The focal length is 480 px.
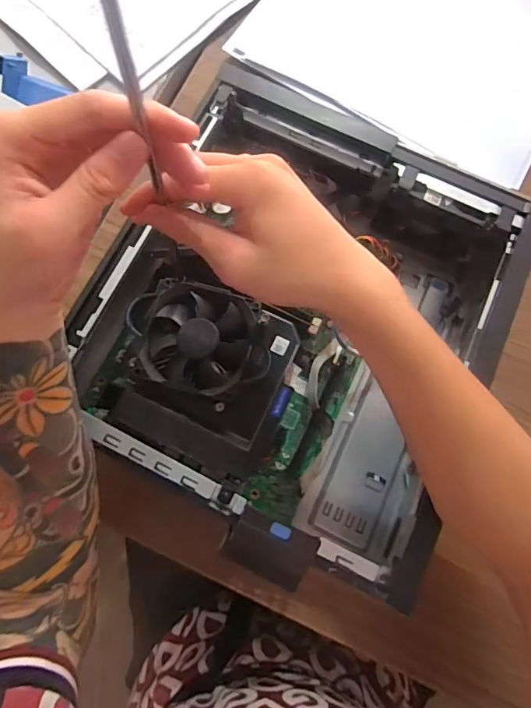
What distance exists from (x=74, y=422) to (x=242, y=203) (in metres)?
0.17

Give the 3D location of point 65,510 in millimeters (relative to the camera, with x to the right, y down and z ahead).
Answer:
(-123, 93, 311)

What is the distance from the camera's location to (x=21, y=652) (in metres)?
0.31

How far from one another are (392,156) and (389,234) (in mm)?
78

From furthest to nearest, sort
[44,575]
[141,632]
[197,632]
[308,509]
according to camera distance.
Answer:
[141,632] > [197,632] > [308,509] > [44,575]

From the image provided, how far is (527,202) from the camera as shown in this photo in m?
0.37

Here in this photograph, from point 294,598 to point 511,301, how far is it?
28.8 centimetres

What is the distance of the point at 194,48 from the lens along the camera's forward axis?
18.91 inches

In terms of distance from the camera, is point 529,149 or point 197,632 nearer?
point 529,149

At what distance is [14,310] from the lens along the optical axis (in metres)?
0.24

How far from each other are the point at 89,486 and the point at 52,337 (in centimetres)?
10.7

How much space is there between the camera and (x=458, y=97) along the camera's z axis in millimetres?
477

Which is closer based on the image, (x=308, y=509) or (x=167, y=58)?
(x=308, y=509)

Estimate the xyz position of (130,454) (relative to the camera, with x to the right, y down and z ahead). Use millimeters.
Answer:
(-90, 64, 334)

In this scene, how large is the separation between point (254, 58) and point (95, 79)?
0.551ft

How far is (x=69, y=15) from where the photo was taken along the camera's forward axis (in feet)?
1.56

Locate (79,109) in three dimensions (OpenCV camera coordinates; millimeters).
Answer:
(-79, -104, 193)

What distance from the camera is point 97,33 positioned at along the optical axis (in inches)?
18.66

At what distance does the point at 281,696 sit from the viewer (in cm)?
39.5

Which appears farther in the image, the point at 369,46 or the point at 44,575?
the point at 369,46

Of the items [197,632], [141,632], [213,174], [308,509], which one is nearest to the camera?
[213,174]

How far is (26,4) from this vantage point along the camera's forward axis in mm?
475

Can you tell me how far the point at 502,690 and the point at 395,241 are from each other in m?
0.36
